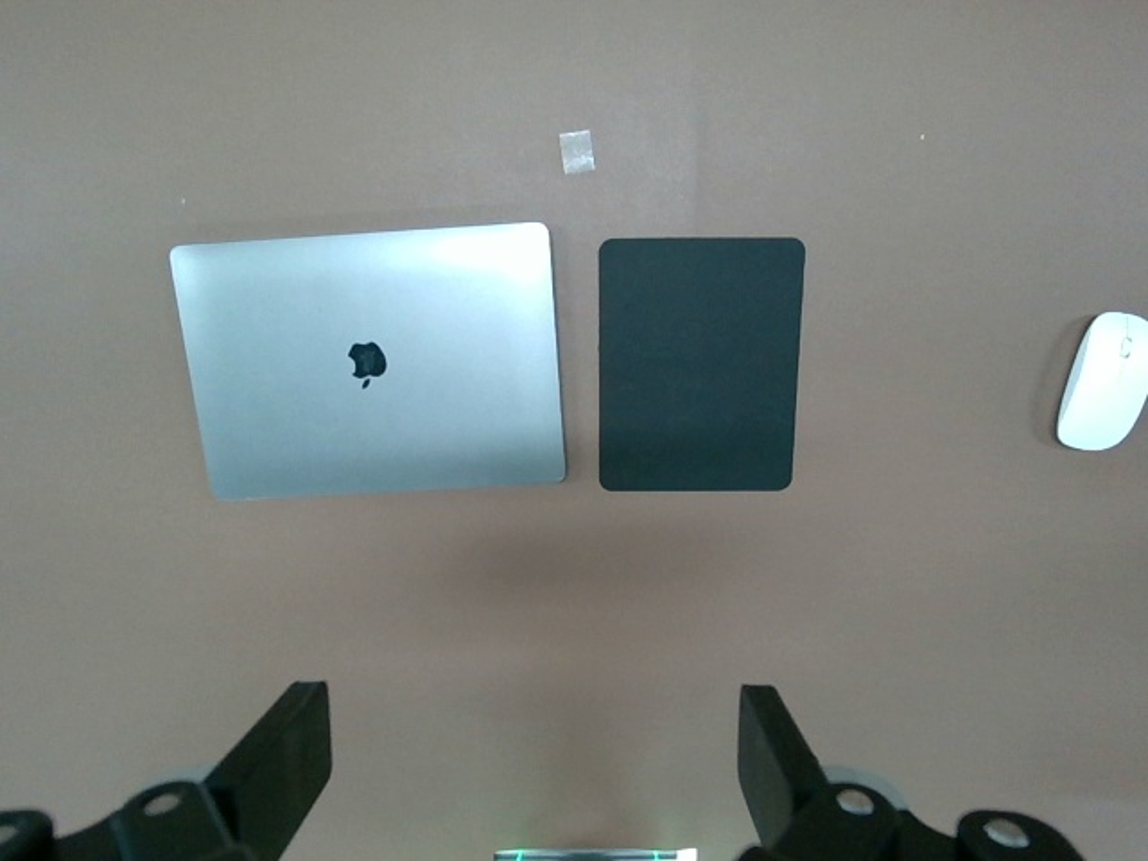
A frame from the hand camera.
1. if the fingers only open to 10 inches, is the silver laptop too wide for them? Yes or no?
No
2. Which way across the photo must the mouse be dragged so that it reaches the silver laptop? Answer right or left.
Left
